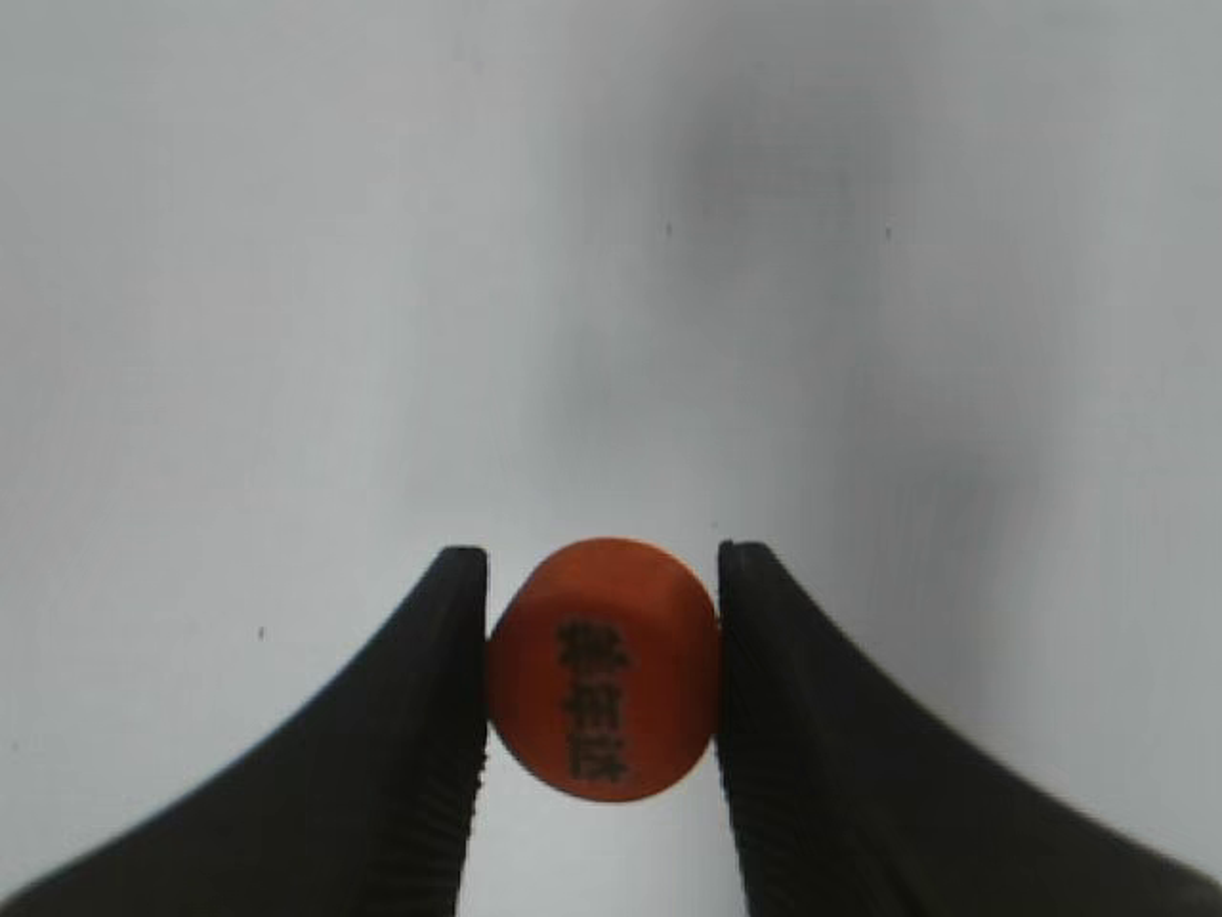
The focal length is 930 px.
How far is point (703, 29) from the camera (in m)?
0.209
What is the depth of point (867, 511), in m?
0.215
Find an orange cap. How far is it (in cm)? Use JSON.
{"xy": [604, 648], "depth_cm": 10.4}
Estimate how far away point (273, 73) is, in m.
0.213
